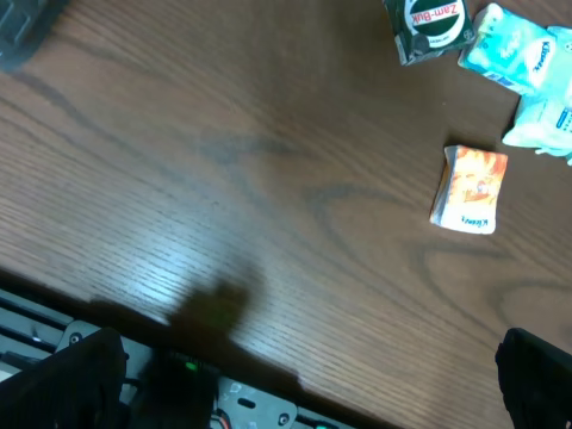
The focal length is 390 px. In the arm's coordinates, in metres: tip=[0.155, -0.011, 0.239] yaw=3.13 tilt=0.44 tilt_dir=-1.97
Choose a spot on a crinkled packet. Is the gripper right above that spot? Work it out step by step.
Crinkled packet: pixel (476, 167)
Where the gripper would land: (257, 238)
Offset right in the picture ≈ 0.187 m
Offset up in the picture ≈ 0.064 m
Picture right, in the arm's axes = (cos(yaw), sin(yaw)) = (cos(3.13), sin(3.13)) = (-1.000, 0.012)
Picture up, in the arm's axes = (-sin(yaw), cos(yaw)) = (-0.012, -1.000)
Move = offset right * picture right + offset up * picture up = 0.187 * (-1.000, 0.012) + 0.064 * (-0.012, -1.000) = (-0.188, -0.062) m
Goal = tip + move = (0.155, -0.011) + (-0.188, -0.062) = (-0.033, -0.073) m
Distance to move = sqrt((-0.188)^2 + (-0.062)^2) = 0.198 m
Lined up (within 0.02 m)? 0.198 >= 0.02, so no
